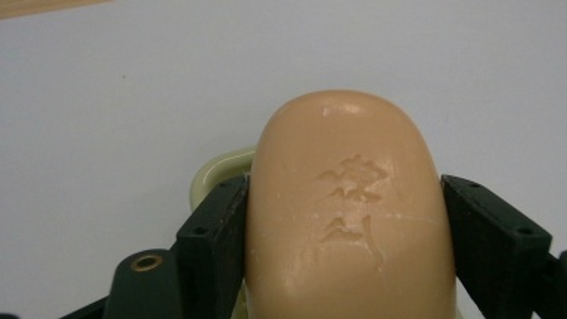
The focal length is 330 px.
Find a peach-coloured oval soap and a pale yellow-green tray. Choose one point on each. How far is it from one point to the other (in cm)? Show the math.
Peach-coloured oval soap: pixel (349, 262), depth ≈ 7.3 cm
Pale yellow-green tray: pixel (228, 165), depth ≈ 14.7 cm
Gap in the image plane ≈ 5.3 cm
Depth gap = 14.7 − 7.3 = 7.4 cm
Distance = √(gap in the image plane² + depth gap²) = √(5.3² + 7.4²) = 9.1 cm
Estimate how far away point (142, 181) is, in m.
0.18
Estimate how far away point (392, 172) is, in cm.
8.4
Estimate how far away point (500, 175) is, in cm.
18.5
